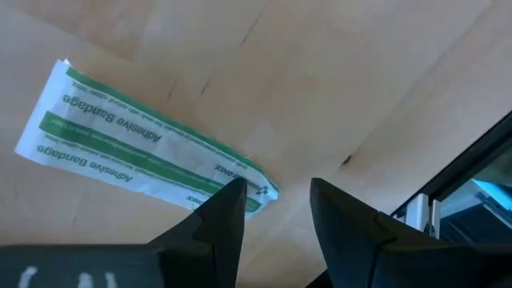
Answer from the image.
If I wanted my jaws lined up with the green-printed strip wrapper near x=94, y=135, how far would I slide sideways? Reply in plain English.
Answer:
Roughly 6.7 centimeters left.
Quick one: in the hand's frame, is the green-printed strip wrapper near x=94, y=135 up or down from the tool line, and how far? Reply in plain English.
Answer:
Just 2.8 centimeters up.
